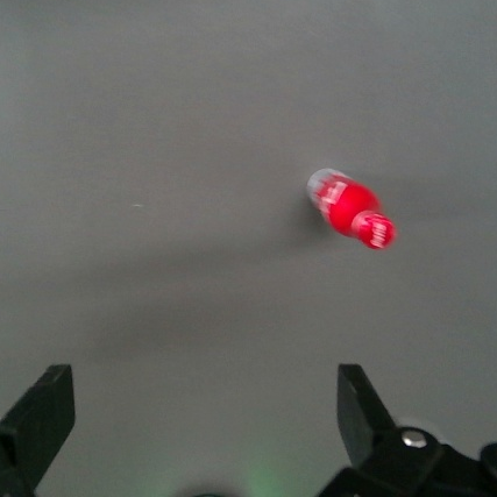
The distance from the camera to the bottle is 0.415 meters.
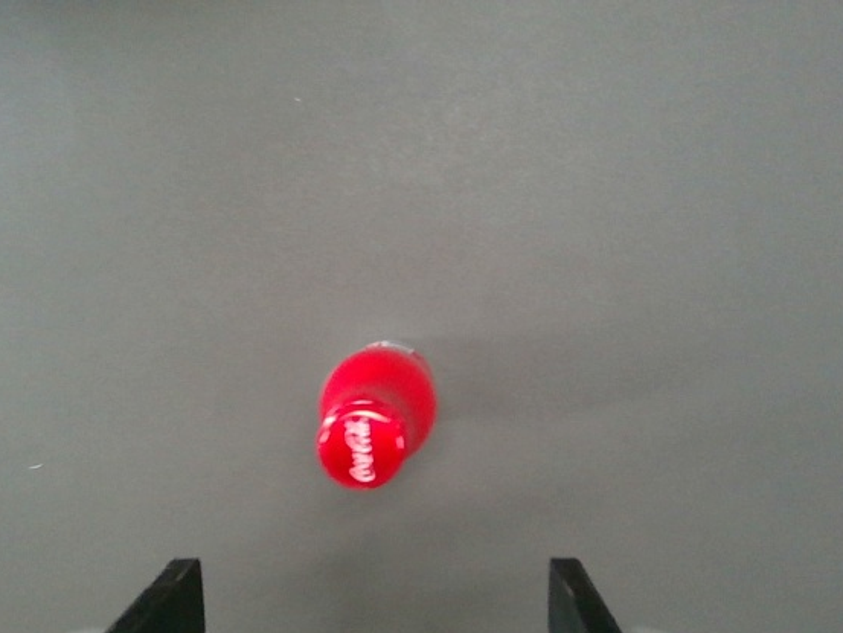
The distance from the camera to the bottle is 0.183 meters.
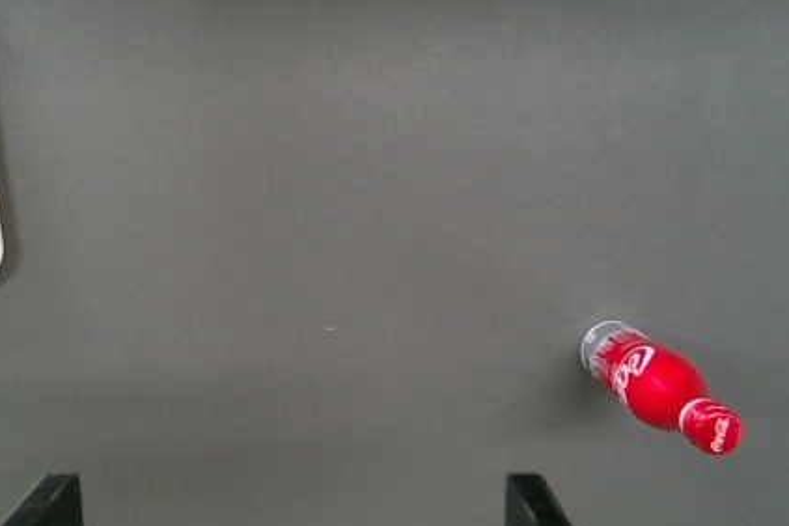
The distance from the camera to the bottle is 0.471 meters.
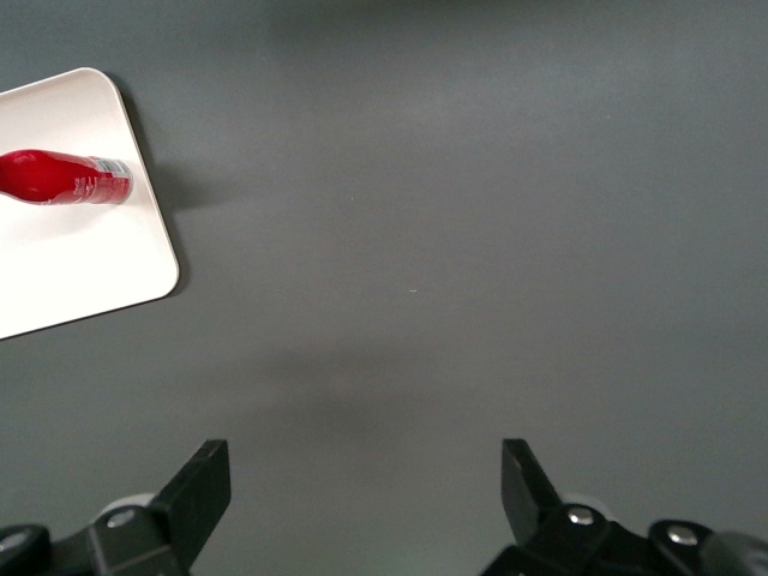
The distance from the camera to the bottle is 0.416 meters.
